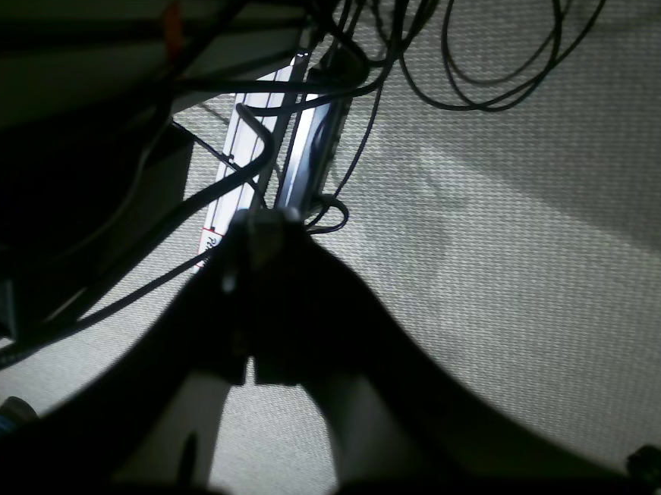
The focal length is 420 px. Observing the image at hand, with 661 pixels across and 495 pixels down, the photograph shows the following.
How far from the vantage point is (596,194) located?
0.60 metres

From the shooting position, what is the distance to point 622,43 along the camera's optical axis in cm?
50.8

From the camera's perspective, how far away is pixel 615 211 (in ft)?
1.98

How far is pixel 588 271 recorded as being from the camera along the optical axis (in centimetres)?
65.4

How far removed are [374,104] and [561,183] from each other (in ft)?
0.88

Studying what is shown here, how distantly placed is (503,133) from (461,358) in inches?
15.67

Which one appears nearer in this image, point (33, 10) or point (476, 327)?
point (33, 10)

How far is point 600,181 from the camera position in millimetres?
587

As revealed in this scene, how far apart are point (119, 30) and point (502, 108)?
1.645ft

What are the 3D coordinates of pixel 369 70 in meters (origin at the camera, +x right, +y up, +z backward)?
(0.048, 0.231, -0.556)

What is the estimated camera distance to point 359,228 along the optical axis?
2.170ft

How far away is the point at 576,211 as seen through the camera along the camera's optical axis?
611mm

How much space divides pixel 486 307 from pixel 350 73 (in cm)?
42.1

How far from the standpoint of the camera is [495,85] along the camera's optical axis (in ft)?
1.79

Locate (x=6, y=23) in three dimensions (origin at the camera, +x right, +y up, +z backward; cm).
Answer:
(-9.5, 6.6, -11.0)

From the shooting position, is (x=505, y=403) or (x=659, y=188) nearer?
(x=659, y=188)

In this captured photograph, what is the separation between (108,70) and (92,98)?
0.01m

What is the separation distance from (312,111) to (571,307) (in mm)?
491

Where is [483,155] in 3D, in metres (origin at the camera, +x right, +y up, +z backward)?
(0.198, 0.122, -0.586)

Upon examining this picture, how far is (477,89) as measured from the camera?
0.55 m

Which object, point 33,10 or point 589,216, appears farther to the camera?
point 589,216

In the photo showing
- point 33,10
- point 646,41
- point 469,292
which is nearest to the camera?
point 33,10

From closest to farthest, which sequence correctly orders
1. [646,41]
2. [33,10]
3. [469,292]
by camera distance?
1. [33,10]
2. [646,41]
3. [469,292]
